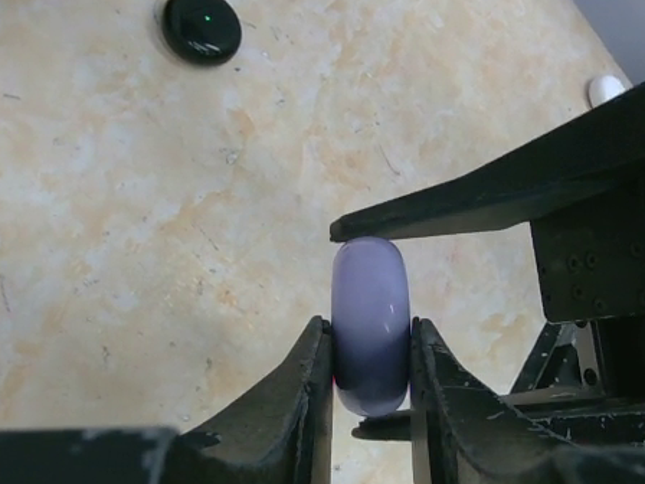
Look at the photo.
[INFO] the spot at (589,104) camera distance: 56.3 cm.
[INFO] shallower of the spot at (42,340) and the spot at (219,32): The spot at (42,340).
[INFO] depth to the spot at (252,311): 33.9 cm.
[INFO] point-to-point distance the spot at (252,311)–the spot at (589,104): 43.0 cm.
